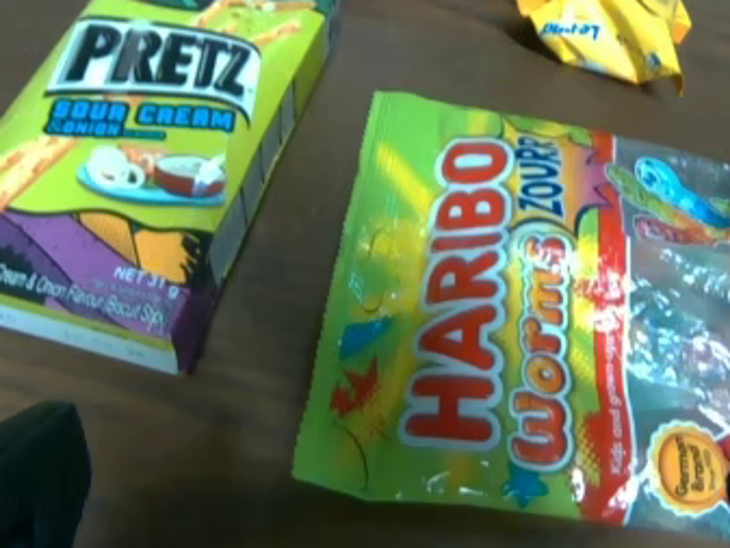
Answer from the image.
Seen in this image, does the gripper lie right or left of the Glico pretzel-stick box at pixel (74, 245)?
Right
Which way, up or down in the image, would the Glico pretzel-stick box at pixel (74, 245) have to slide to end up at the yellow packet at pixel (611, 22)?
Up
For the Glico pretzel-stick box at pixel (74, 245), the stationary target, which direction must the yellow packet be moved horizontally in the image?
Left
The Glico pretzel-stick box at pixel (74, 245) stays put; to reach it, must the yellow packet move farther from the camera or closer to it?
Closer
